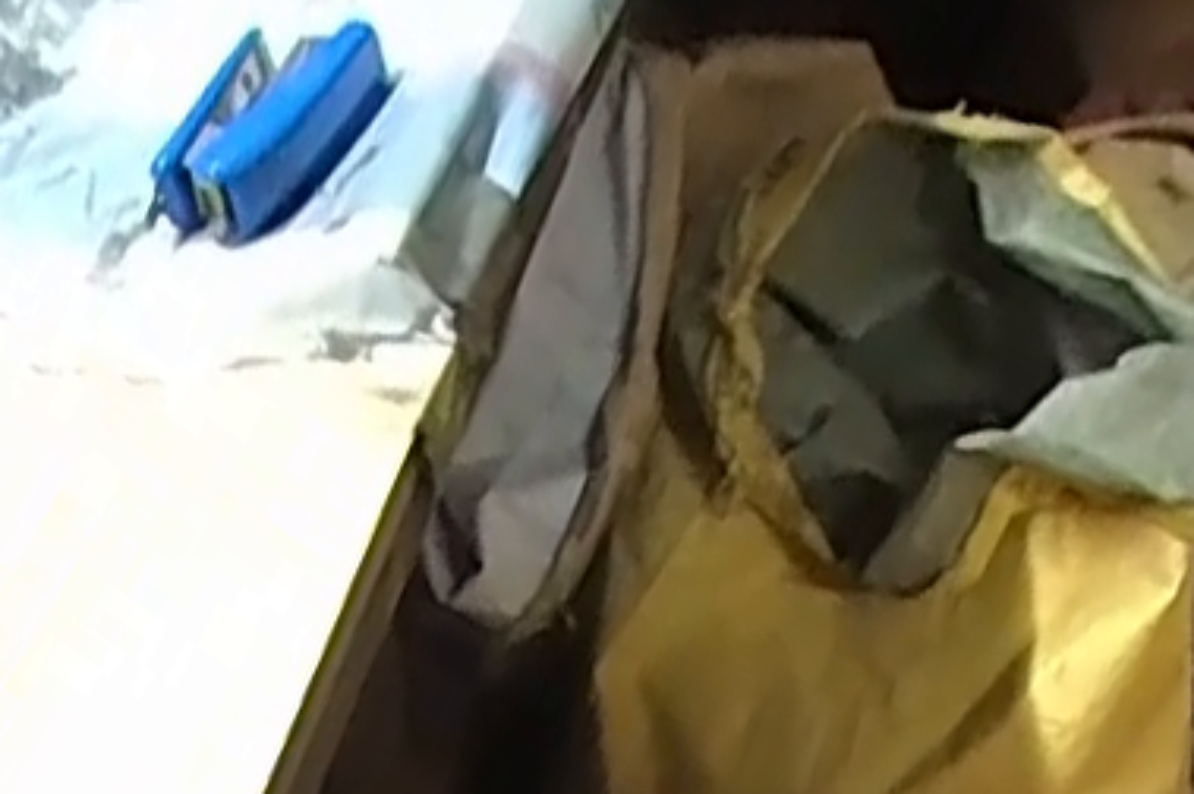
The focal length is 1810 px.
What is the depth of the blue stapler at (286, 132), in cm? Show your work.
Opposite edges: (351, 20), (191, 236)
Actual span ≈ 7.6 cm
Span in the image = √((351 − 191)² + (236 − 20)²) = 269 px
Distance = focal length × actual span / span in the image = 1810 × 7.6 / 269 = 51.1 cm
